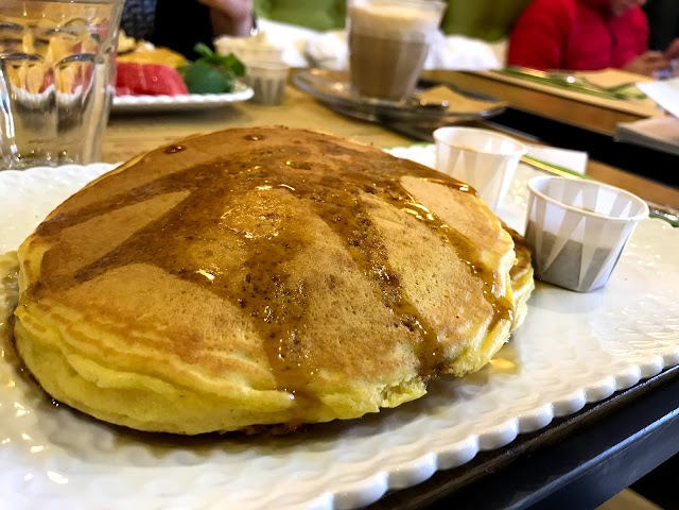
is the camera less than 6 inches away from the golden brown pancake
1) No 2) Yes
1
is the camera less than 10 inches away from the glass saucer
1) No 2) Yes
1
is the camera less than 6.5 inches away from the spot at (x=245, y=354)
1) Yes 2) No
2
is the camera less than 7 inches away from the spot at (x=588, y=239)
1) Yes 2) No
2
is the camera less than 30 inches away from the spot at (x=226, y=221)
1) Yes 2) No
1
